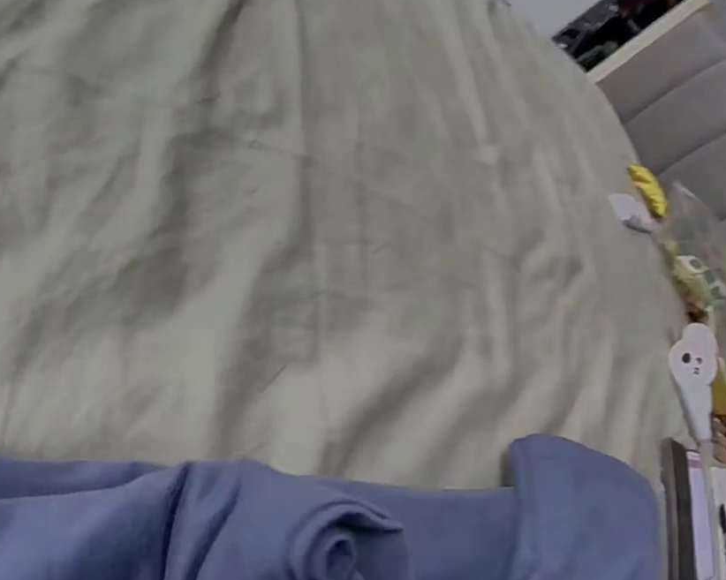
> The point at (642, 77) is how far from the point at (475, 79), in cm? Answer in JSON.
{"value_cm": 78.4}
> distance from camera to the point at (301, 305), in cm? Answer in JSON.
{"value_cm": 22.2}
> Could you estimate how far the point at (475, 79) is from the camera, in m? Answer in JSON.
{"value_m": 0.524}
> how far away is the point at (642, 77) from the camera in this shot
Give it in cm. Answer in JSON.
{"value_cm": 102.5}
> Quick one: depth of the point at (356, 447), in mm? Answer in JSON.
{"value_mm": 209}
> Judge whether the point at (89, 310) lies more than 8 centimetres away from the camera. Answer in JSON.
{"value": true}
